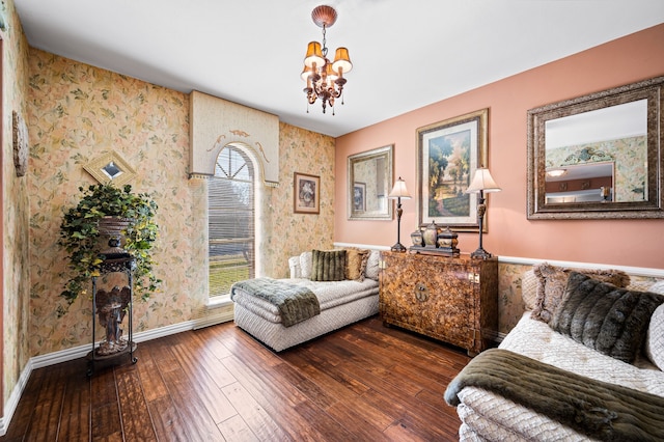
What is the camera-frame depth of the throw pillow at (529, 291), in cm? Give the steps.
Edges: (529, 268), (529, 310)
Physical size across the view ≈ 37.1 cm
Apparent size = 310 - 268 = 42 px
Focal length ≈ 270 px
Distance from the camera = focal length × physical size / apparent size = 270 × 37.1 / 42 = 238.5 cm
